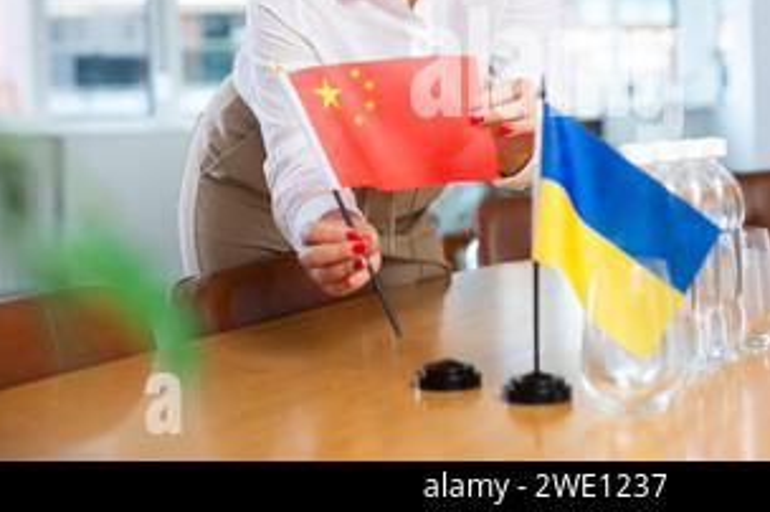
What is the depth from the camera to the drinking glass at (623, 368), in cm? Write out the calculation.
Opposite edges: (580, 359), (686, 359)
Actual size parallel to the image plane ≈ 8.9 cm
Apparent size = 686 - 580 = 106 px
Focal length ≈ 1280 px
Distance from the camera = focal length * actual size / apparent size = 1280 * 8.9 / 106 = 107.5 cm
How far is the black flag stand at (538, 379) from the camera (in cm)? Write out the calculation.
Opposite edges: (534, 184), (532, 405)
Actual size parallel to the image plane ≈ 19.6 cm
Apparent size = sqrt((534 - 532)^2 + (405 - 184)^2) = 221 px
Distance from the camera = focal length * actual size / apparent size = 1280 * 19.6 / 221 = 113.5 cm
